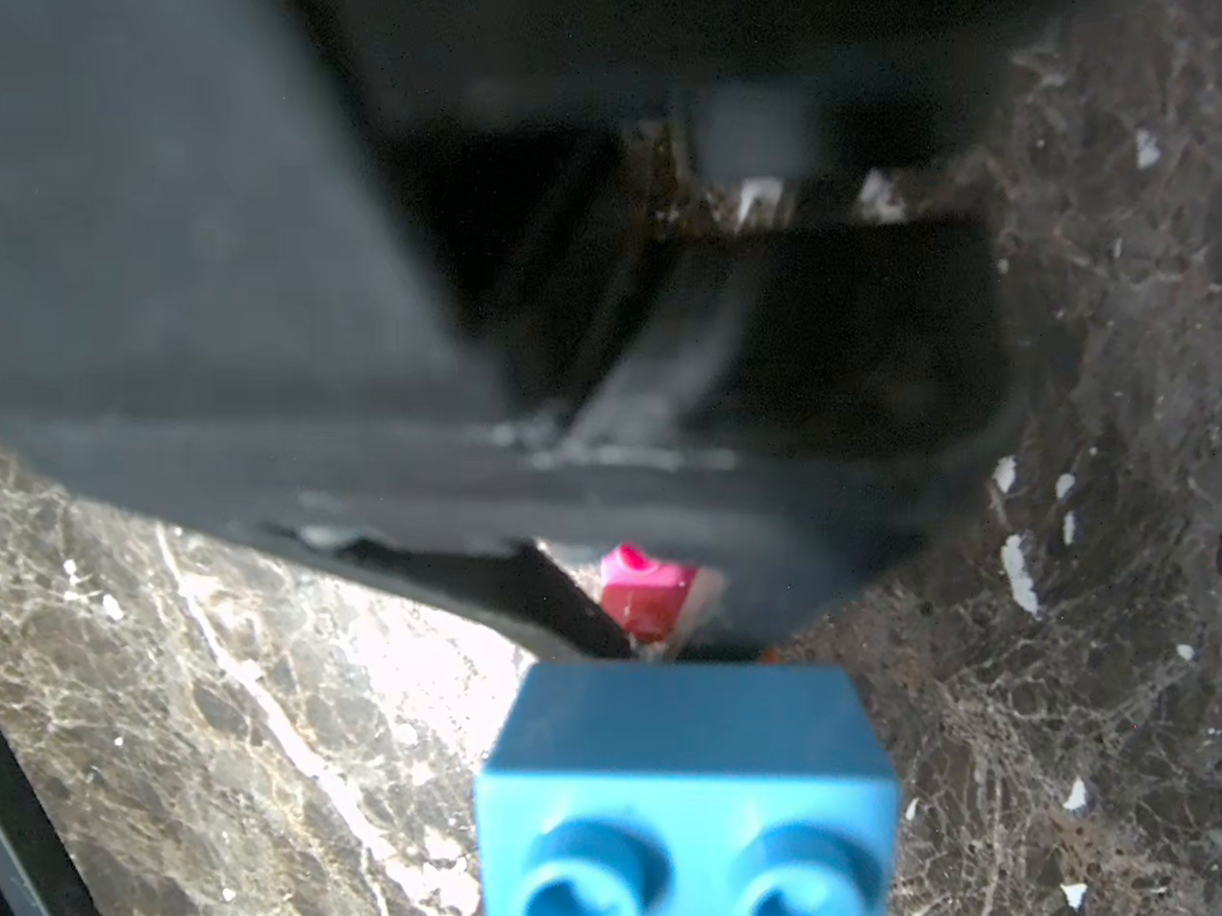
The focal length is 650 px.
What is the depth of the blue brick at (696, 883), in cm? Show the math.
Actual size ≈ 3.3 cm
Endpoints: (482, 883), (890, 883)
Apparent size = 890 - 482 = 408 px
Distance = focal length × actual size / apparent size = 650 × 3.3 / 408 = 5.3 cm
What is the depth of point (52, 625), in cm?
15.0
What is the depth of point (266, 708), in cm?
15.6
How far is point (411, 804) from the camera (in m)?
0.163
